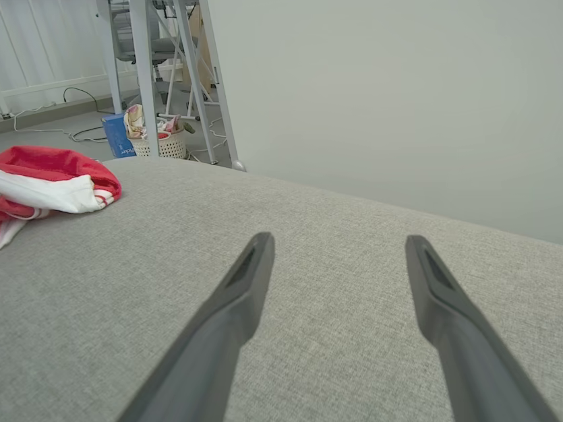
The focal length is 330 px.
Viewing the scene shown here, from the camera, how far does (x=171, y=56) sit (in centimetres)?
242.7

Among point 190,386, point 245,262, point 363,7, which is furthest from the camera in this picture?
point 363,7

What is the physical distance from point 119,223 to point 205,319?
0.945ft

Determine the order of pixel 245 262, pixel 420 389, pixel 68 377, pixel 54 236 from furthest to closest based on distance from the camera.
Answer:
pixel 54 236 → pixel 68 377 → pixel 420 389 → pixel 245 262

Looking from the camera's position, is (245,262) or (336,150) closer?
(245,262)

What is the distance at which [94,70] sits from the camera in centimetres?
286.8

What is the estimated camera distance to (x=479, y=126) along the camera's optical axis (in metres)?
0.419

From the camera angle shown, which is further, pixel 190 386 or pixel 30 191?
pixel 30 191

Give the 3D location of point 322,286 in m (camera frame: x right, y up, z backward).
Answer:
(0.027, -0.050, -0.219)

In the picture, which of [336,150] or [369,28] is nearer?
[369,28]

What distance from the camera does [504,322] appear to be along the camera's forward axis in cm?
17.4

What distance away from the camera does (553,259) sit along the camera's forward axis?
0.750ft

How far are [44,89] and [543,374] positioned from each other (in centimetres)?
330.8

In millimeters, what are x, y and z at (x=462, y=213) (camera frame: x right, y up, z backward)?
(282, -4, -484)

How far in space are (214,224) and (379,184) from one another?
35.5cm

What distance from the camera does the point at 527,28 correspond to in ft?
1.113

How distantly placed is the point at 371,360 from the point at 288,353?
44mm

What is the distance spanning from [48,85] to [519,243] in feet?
10.615

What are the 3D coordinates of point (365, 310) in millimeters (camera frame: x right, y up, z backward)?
(50, -60, -195)

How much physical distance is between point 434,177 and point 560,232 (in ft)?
0.612

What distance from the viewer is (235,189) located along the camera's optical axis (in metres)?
0.388

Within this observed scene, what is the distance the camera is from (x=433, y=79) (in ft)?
1.427

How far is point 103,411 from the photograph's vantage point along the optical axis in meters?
0.166
